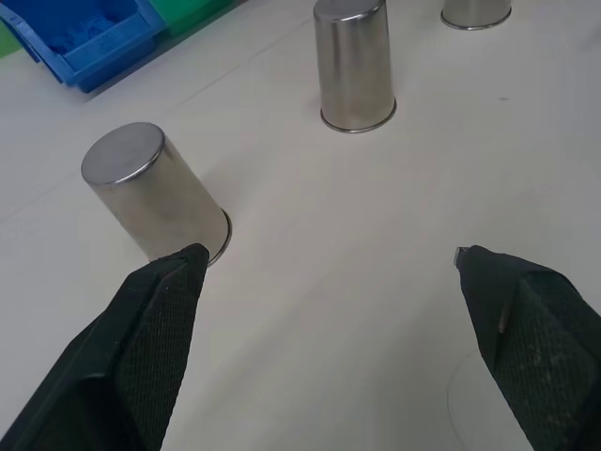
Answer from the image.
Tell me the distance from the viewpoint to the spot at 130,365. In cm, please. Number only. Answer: 6.0
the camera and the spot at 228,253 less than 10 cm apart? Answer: no
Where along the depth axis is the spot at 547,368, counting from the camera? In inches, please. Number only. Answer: 2.5
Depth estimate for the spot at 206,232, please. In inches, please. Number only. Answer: 9.0
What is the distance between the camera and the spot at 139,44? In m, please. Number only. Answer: 0.401
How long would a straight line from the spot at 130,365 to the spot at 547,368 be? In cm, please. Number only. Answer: 7.1
